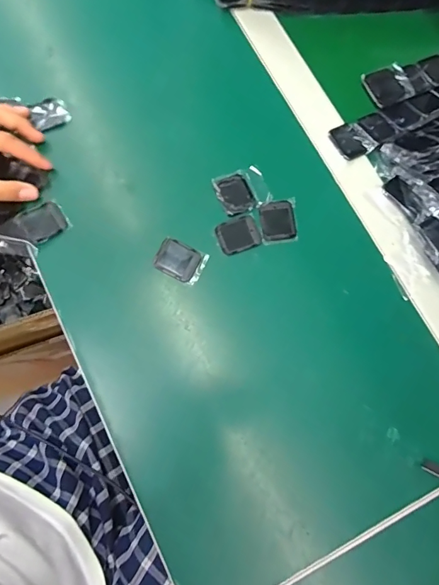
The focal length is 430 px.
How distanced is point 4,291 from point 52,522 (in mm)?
455

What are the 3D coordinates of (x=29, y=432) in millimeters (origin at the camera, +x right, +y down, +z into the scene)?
(-231, 170, 523)

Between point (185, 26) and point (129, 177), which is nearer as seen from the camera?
point (185, 26)

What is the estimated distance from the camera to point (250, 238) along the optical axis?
416mm

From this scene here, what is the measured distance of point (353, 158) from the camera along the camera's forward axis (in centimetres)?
43.9

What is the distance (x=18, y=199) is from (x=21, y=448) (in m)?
0.31

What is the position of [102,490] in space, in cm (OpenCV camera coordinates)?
(-13.2, 22.4, 48.8)

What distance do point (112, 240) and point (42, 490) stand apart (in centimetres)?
71.3

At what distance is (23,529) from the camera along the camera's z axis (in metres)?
0.41

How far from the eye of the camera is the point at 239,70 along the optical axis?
830 millimetres

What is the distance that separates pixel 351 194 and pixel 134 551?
1.413 feet

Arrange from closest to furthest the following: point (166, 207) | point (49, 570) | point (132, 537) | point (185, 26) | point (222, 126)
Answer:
1. point (49, 570)
2. point (132, 537)
3. point (185, 26)
4. point (222, 126)
5. point (166, 207)

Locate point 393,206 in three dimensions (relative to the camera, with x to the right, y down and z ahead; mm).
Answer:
(173, -85, 425)

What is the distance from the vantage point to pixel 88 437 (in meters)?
0.51

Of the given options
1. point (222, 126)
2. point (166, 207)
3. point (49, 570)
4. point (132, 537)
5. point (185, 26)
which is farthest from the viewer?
point (166, 207)

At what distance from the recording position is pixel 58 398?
56.0 cm

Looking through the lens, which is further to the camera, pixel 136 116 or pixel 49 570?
pixel 136 116

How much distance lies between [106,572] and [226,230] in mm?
376

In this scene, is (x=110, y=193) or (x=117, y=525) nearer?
(x=117, y=525)

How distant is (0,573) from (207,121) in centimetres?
83.2

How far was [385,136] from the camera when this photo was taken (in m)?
0.44

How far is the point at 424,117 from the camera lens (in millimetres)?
450
